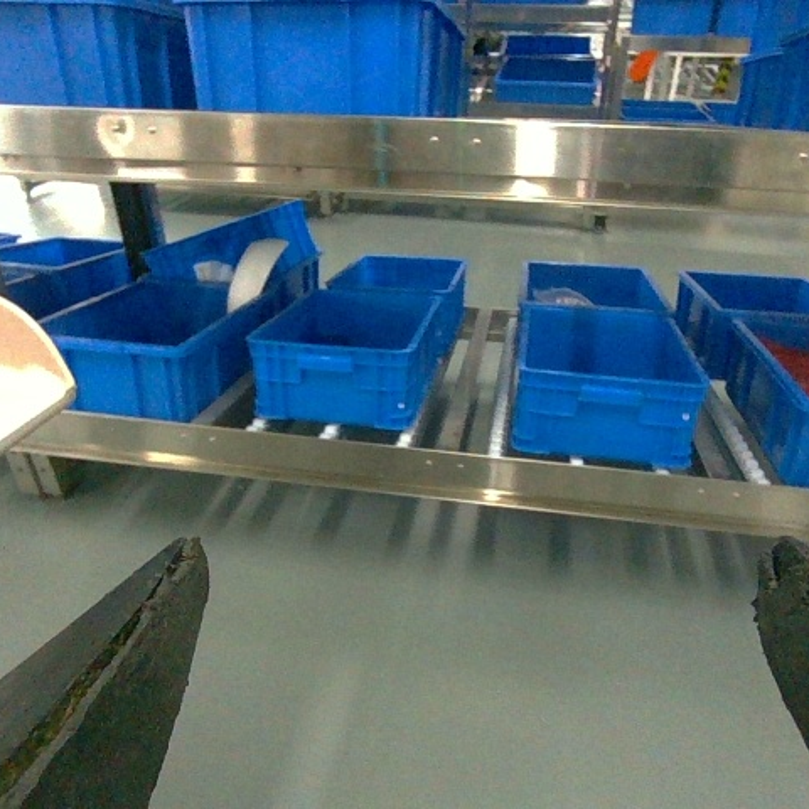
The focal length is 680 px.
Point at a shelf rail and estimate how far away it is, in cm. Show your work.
Pixel: (536, 481)
Edge pixels: (478, 504), (484, 455)
Span in pixels = √((484 − 478)² + (504 − 455)²) = 49 px
True span ≈ 9.1 cm
Distance from the camera = focal length × true span ÷ span in pixels = 680 × 9.1 ÷ 49 = 126.3 cm
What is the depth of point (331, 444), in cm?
121.4
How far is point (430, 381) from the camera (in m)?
1.482
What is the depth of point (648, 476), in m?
1.143
